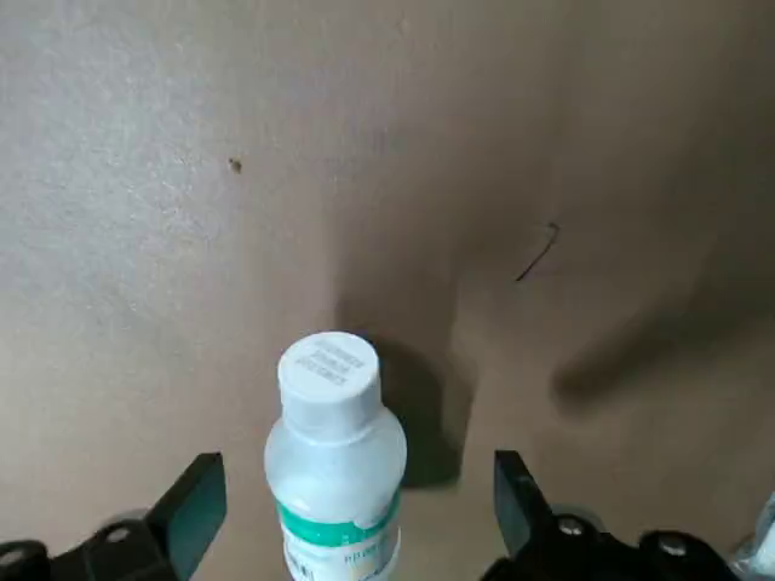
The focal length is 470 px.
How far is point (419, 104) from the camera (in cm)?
10.9
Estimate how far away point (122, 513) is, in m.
0.237
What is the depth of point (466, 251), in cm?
13.0
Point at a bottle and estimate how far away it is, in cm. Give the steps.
Position in the image: (333, 473)
Edge pixels: (264, 456), (406, 456)
Size in the image = 406 - 264 = 142 px
Actual size ≈ 4.4 cm
Depth = focal length × actual size / size in the image = 470 × 4.4 / 142 = 14.6 cm
